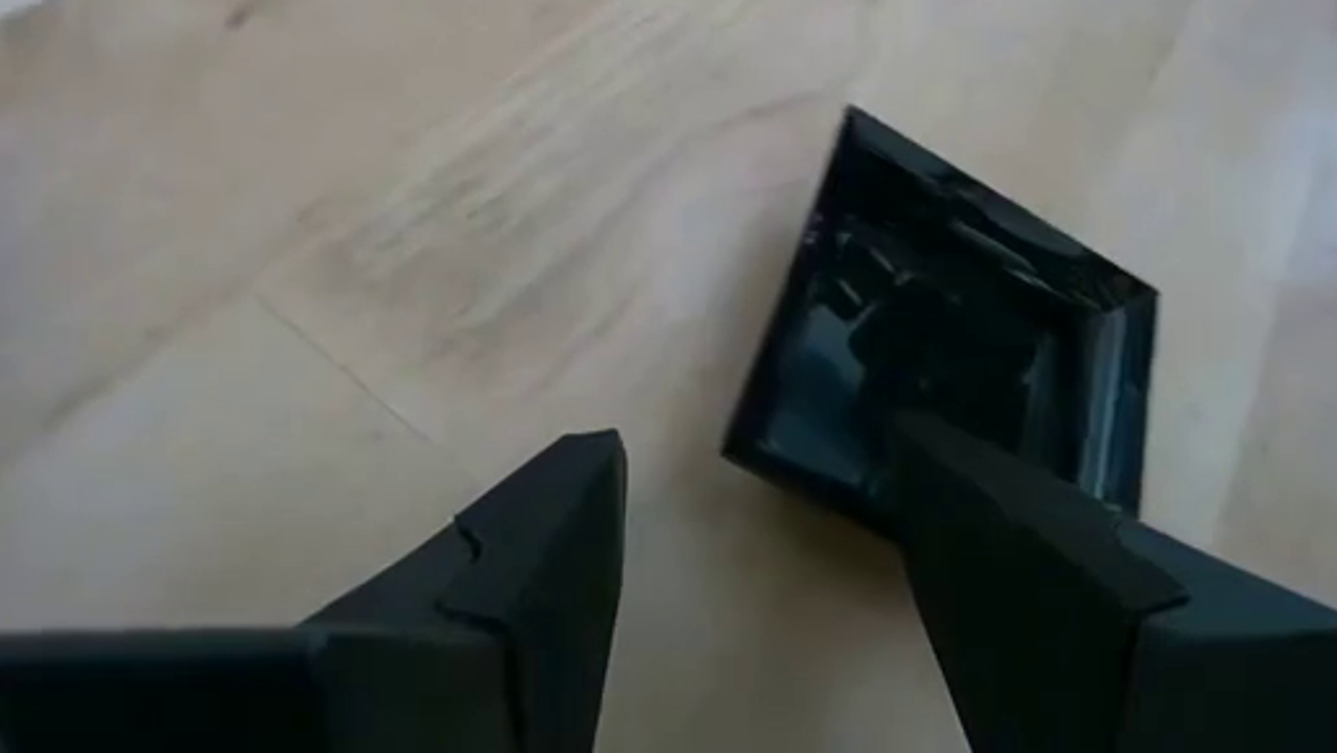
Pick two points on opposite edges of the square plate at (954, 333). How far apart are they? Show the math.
Physical size ≈ 5.5 cm
Edge pixels: (785, 290), (1145, 425)
Apparent size = √((1145 − 785)² + (425 − 290)²) = 384 px
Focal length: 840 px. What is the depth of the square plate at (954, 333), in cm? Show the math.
Depth = focal length × physical size / apparent size = 840 × 5.5 / 384 = 12.0 cm
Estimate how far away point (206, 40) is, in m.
0.12
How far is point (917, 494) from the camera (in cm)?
9.4
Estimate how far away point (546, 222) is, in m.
0.12
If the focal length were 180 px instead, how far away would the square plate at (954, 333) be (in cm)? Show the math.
Depth = focal length × physical size / apparent size = 180 × 5.5 / 384 = 2.6 cm
